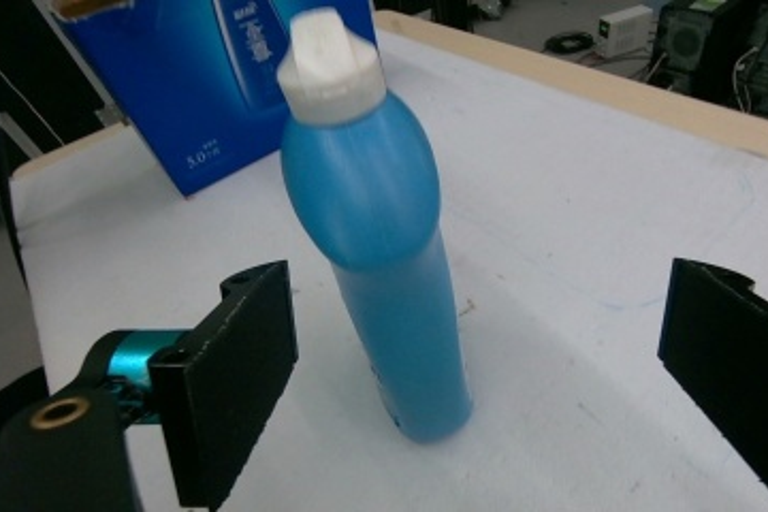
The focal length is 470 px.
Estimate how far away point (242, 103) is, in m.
0.433
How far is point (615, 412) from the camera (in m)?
0.243
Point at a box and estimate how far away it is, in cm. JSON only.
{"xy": [184, 56], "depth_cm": 38.4}
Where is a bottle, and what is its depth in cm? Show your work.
Location: (357, 161)
Edges: (320, 249), (438, 194)
Size in the image = √((438 − 320)² + (249 − 194)²) = 130 px
Physical size ≈ 4.1 cm
Distance = focal length × physical size ÷ size in the image = 470 × 4.1 ÷ 130 = 14.8 cm
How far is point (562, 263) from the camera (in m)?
0.319
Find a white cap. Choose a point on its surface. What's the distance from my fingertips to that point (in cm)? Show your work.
Where the fingertips would meet: at (464, 282), depth ≈ 11.2 cm
White cap: at (329, 69), depth ≈ 13.3 cm
Forward = object depth − fingertip depth = 13.3 − 11.2 = 2.1 cm
Right of the fingertips ≈ -3.7 cm
Down from the fingertips ≈ -6.0 cm
Total distance = √(forward² + right² + down²) = √(2.1² + (-3.7)² + (-6.0)²) = 7.4 cm
